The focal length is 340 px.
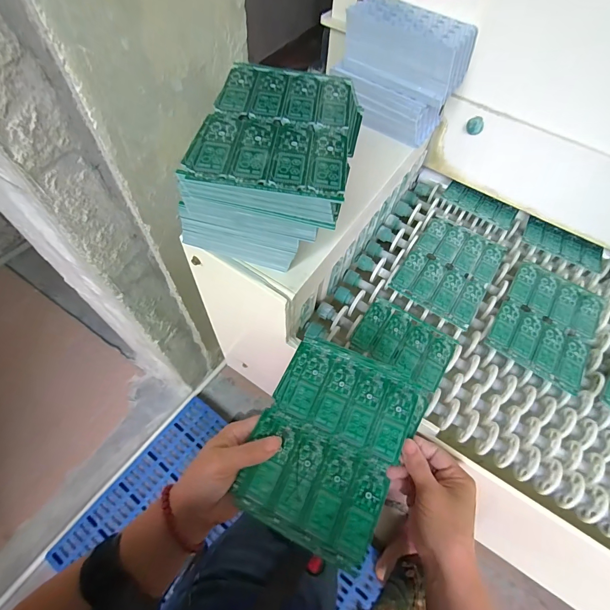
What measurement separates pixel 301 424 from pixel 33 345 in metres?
1.770

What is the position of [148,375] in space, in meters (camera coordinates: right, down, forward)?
(-0.642, 0.290, 1.416)

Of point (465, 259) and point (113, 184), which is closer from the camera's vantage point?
point (465, 259)

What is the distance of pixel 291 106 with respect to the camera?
311mm

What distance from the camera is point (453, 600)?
307 millimetres

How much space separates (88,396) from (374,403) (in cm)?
158.9

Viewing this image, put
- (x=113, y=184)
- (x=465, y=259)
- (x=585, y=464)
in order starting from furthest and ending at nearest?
(x=113, y=184), (x=465, y=259), (x=585, y=464)

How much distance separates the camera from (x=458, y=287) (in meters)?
0.489

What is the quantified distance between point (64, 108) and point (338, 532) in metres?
0.591

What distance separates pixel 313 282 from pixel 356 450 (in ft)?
0.605

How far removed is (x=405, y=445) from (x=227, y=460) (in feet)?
0.620

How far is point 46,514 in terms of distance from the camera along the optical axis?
1181mm

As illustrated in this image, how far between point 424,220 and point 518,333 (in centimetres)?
22.8

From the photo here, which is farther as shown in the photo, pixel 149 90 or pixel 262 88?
pixel 149 90

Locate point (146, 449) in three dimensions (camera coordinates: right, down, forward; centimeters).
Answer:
(-58.8, 53.4, 127.5)

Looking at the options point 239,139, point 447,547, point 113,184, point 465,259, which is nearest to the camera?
point 239,139

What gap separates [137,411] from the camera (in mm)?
1364

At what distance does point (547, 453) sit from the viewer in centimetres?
40.5

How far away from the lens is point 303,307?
41.6 centimetres

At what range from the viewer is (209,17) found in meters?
0.548

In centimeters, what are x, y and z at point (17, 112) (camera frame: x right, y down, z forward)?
(-34.3, -23.0, 41.1)

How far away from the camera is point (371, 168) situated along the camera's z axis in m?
0.491

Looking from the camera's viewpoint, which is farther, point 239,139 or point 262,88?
point 262,88
